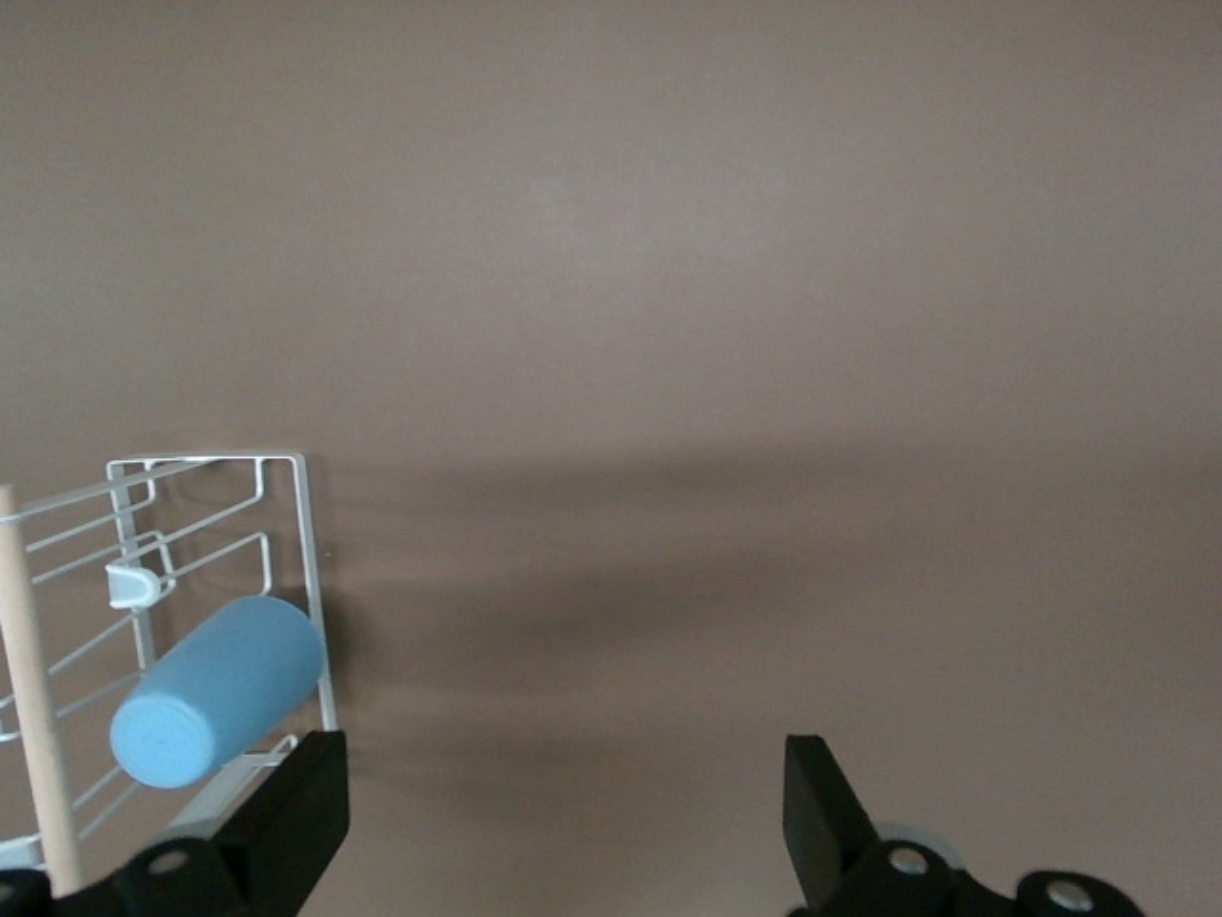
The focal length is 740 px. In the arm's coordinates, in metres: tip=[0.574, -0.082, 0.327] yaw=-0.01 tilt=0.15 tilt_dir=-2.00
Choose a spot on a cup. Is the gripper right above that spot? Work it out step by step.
Cup: at (216, 688)
Spot straight below the gripper: (630, 452)
Gap right in the picture ≈ -0.223 m
Gap up in the picture ≈ -0.105 m
Picture right, in the arm's axes = (cos(yaw), sin(yaw)) = (cos(-0.01), sin(-0.01)) = (1.000, -0.010)
Picture up, in the arm's axes = (-sin(yaw), cos(yaw)) = (0.010, 1.000)
Move = gap right · picture right + gap up · picture up = -0.223 · (1.000, -0.010) + (-0.105) · (0.010, 1.000) = (-0.224, -0.103) m
Goal = tip + move = (0.574, -0.082) + (-0.224, -0.103) = (0.350, -0.185) m
Length of the move = √((-0.224)² + (-0.103)²) = 0.247 m
Lined up (within 0.02 m)? 0.247 ≥ 0.02, so no
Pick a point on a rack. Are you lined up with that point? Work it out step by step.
Rack: at (289, 554)
Spot straight below the gripper: (630, 452)
Gap right in the picture ≈ -0.238 m
Gap up in the picture ≈ -0.070 m
Picture right, in the arm's axes = (cos(yaw), sin(yaw)) = (cos(-0.01), sin(-0.01)) = (1.000, -0.010)
Picture up, in the arm's axes = (-sin(yaw), cos(yaw)) = (0.010, 1.000)
Move = gap right · picture right + gap up · picture up = -0.238 · (1.000, -0.010) + (-0.070) · (0.010, 1.000) = (-0.239, -0.068) m
Goal = tip + move = (0.574, -0.082) + (-0.239, -0.068) = (0.335, -0.150) m
Length of the move = √((-0.239)² + (-0.068)²) = 0.248 m
Lined up (within 0.02 m)? 0.248 ≥ 0.02, so no
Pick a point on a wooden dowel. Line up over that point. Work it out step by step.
Wooden dowel: at (39, 725)
Spot straight below the gripper: (630, 452)
Gap right in the picture ≈ -0.284 m
Gap up in the picture ≈ -0.099 m
Picture right, in the arm's axes = (cos(yaw), sin(yaw)) = (cos(-0.01), sin(-0.01)) = (1.000, -0.010)
Picture up, in the arm's axes = (-sin(yaw), cos(yaw)) = (0.010, 1.000)
Move = gap right · picture right + gap up · picture up = -0.284 · (1.000, -0.010) + (-0.099) · (0.010, 1.000) = (-0.285, -0.096) m
Goal = tip + move = (0.574, -0.082) + (-0.285, -0.096) = (0.289, -0.178) m
Length of the move = √((-0.285)² + (-0.096)²) = 0.301 m
Lined up before the move (within 0.02 m)? 0.301 ≥ 0.02, so no
